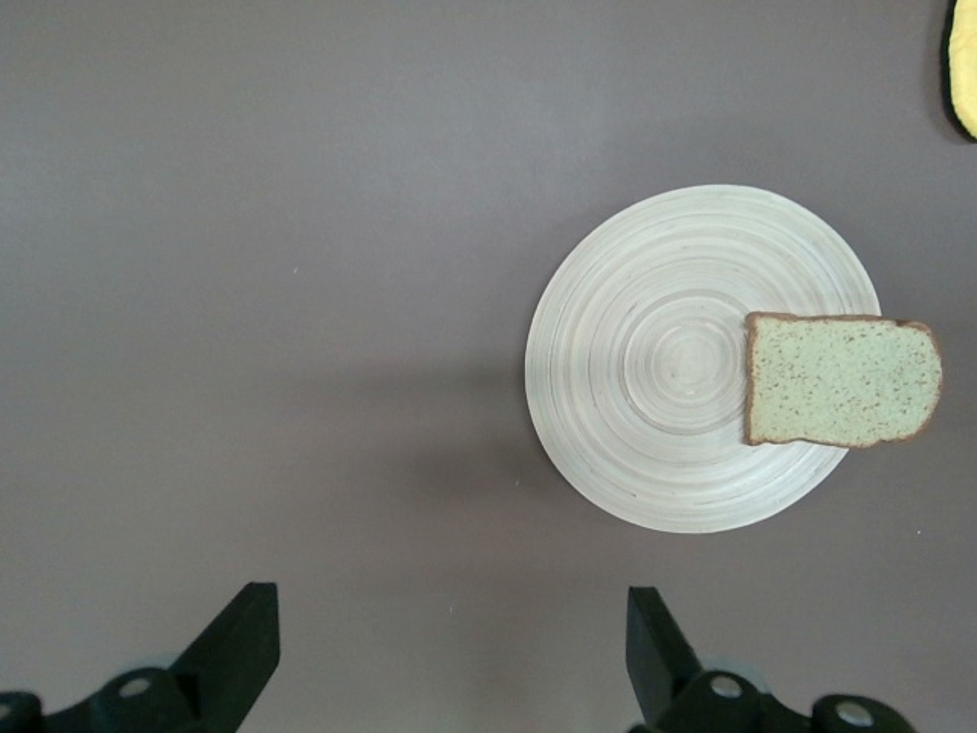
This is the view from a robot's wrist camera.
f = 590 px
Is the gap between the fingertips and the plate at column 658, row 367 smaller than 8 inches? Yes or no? no
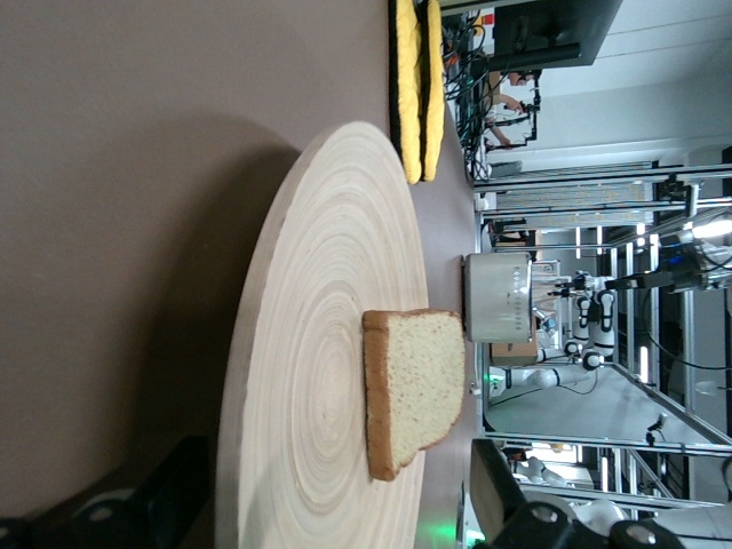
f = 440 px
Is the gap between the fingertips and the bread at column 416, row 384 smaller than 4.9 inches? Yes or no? no
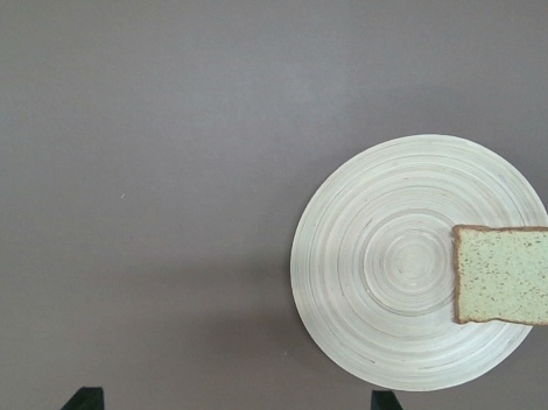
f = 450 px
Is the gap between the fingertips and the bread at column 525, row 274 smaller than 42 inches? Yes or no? yes
